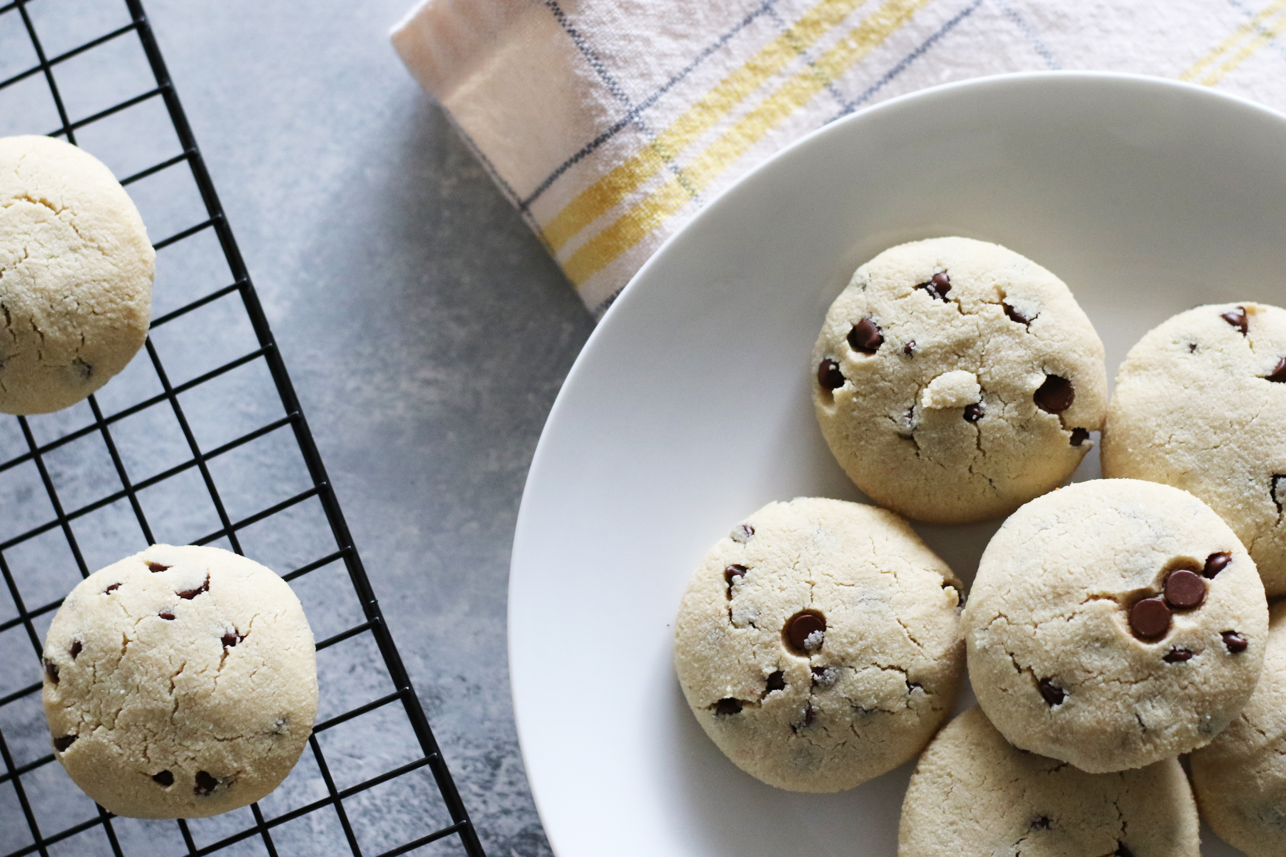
Question: Between the chocolate chip cookie at (821,644) and pixel (230,585), how far is it?
A: 4.8 inches
B: 8.0 inches
Answer: A

Question: How far away from the viewer does the chocolate chip cookie at (821,644) sit?
A: 21.2 inches
B: 15.1 inches
C: 10.8 inches
D: 29.7 inches
Answer: C

Question: How far does pixel (974,358) lie from the point of view of this shot?
A: 25.6 inches
B: 11.0 inches
C: 16.8 inches
D: 7.2 inches
Answer: B

Question: what is distance of pixel (1124,612) to the camera
A: 6.7 inches
B: 9.9 inches
C: 4.6 inches
Answer: B

